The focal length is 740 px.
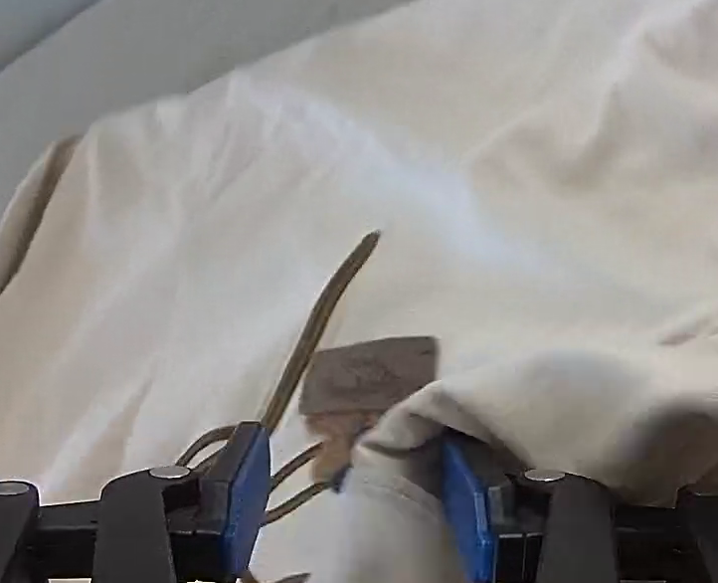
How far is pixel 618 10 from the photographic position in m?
0.232

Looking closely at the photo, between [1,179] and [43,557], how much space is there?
44.5 centimetres

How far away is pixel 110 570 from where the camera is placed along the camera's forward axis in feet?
0.235

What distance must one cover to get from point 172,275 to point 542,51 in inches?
6.53

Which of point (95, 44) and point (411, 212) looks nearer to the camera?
point (411, 212)

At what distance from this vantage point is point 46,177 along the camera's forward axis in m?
0.392

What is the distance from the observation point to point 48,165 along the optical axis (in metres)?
0.395

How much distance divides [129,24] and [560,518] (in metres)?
0.488

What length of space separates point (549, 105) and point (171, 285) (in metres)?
0.158

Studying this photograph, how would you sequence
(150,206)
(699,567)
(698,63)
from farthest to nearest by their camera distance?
(150,206) → (698,63) → (699,567)

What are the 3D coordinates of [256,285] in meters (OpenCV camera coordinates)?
(-0.037, -0.002, 0.264)

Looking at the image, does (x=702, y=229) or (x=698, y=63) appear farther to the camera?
(x=698, y=63)

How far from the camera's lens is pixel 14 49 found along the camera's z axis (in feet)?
2.054

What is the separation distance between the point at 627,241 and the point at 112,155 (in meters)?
0.278

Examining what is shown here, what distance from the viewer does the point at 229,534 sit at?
0.091 m

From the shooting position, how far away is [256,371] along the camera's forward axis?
0.788 feet

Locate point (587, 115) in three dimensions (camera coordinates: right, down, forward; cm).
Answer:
(7.3, -5.6, 22.4)

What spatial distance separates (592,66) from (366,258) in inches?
3.97

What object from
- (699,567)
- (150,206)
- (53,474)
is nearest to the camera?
(699,567)

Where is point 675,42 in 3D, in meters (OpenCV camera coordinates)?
(0.105, -0.082, 0.219)

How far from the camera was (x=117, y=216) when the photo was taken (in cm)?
33.6

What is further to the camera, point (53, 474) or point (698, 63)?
point (53, 474)

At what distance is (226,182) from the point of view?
0.309 m
